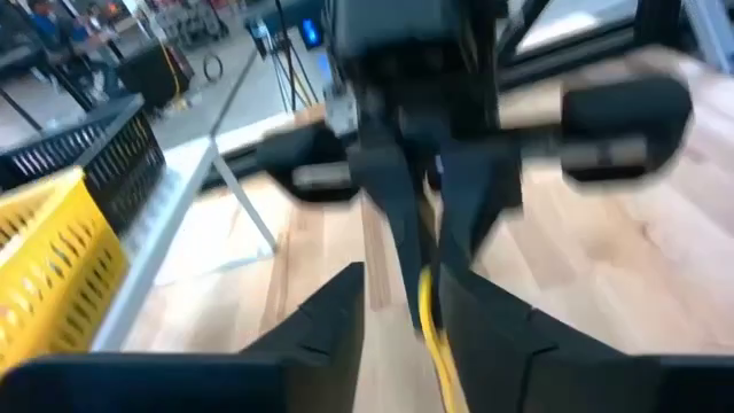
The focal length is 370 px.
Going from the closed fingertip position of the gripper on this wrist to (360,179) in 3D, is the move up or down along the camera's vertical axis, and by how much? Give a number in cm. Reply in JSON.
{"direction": "up", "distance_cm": 3.4}

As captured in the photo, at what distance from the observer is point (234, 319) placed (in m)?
0.350

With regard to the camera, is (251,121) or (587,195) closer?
(587,195)

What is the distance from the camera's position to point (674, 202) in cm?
29.2

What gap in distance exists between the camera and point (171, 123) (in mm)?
3481

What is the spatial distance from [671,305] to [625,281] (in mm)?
29

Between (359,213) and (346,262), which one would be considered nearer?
(346,262)

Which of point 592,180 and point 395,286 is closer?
point 592,180

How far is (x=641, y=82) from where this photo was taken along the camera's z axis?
131 mm

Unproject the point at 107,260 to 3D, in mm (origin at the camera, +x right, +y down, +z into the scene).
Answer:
(-141, 27, 197)

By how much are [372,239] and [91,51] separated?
15.775 ft

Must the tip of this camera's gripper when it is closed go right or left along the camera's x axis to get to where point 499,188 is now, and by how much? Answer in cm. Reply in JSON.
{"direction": "right", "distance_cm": 4.7}

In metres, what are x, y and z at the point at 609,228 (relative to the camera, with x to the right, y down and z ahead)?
(0.191, 0.015, 0.294)

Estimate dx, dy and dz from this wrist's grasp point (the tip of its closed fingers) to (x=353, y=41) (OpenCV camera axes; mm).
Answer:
(-16, -81, 27)

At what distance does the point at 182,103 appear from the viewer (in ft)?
12.430

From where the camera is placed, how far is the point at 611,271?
0.268m

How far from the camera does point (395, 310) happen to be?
302 mm

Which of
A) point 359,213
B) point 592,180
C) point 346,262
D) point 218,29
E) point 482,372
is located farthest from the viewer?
point 218,29

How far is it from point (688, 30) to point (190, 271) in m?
0.645

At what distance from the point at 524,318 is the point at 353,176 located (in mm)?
117

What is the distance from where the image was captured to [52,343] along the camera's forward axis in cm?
15.7

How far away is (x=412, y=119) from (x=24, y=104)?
516.0cm

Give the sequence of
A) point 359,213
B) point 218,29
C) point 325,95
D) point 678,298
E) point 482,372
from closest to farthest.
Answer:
point 482,372 < point 678,298 < point 359,213 < point 325,95 < point 218,29

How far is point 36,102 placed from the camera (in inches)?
149.55

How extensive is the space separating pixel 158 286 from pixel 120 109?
0.219 metres

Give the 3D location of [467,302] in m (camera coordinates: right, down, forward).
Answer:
(0.022, 0.021, 0.083)

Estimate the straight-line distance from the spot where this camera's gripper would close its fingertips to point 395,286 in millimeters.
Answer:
215
